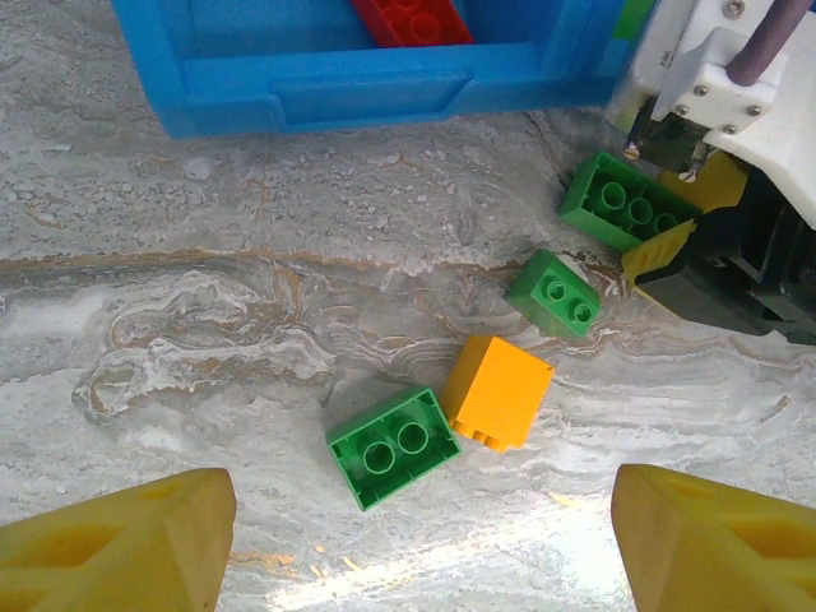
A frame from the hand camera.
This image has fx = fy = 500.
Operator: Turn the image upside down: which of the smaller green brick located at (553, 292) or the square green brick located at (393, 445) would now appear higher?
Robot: The square green brick
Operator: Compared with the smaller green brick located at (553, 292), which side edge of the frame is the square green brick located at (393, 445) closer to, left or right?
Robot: Left
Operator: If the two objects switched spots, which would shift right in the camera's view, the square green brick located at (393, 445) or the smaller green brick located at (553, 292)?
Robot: The square green brick
